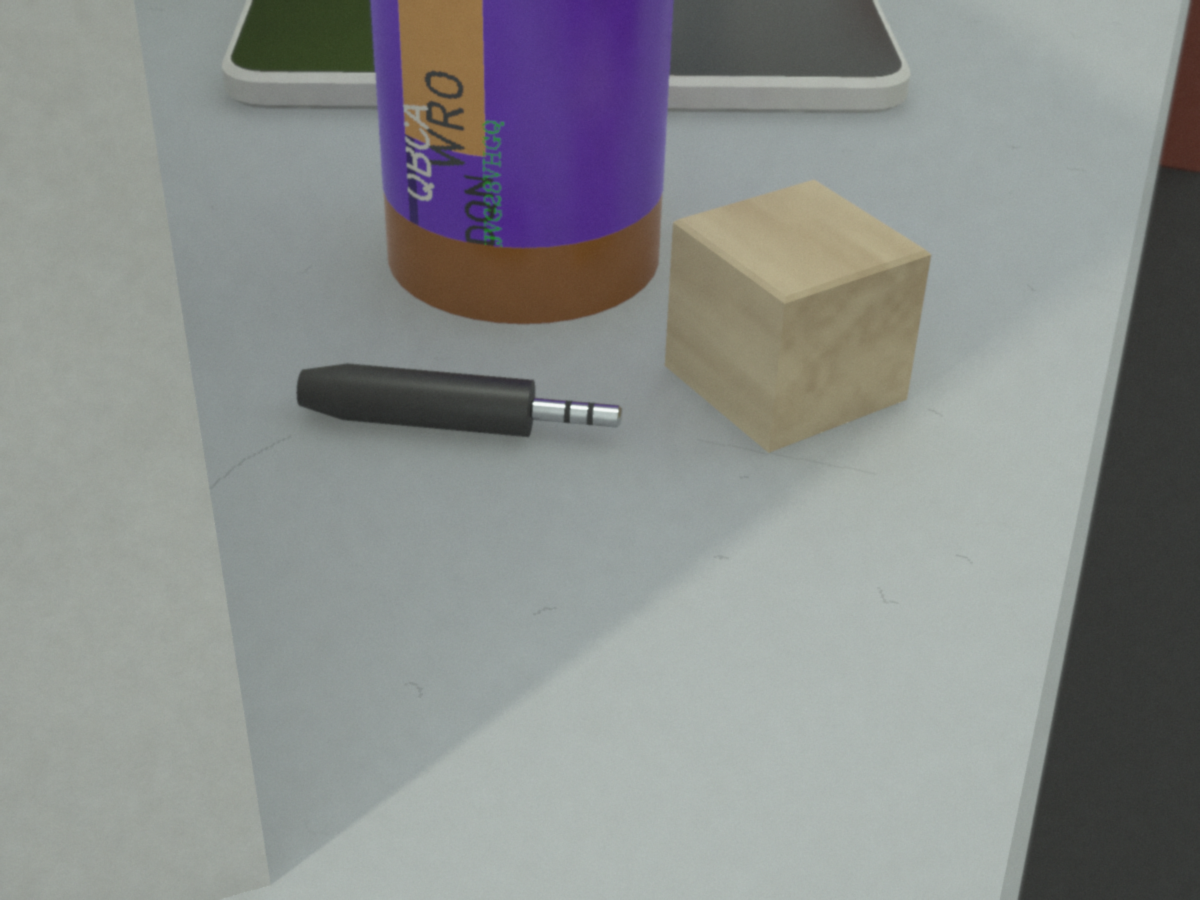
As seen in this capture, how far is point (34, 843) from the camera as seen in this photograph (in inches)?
6.31

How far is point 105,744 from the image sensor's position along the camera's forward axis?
156 mm

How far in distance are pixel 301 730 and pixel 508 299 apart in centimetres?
9.7

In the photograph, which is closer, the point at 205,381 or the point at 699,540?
the point at 699,540

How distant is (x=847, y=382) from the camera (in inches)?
9.62

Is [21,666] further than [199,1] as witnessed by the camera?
No

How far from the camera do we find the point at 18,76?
11.7 centimetres

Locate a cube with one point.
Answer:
(793,312)

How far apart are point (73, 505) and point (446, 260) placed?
0.445 feet

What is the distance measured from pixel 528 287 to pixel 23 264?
0.483 ft

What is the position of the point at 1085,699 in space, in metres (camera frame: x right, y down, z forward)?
(0.339, 0.174, 1.108)

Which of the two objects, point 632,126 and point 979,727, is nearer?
point 979,727

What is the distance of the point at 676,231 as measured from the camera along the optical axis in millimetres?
246

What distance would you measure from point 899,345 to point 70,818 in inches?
5.61

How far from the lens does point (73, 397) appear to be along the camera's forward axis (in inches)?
5.24

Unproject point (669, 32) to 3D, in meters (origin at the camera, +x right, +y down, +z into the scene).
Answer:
(0.011, -0.069, 0.261)

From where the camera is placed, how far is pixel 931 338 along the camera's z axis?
0.891 ft

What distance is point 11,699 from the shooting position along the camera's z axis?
149 millimetres
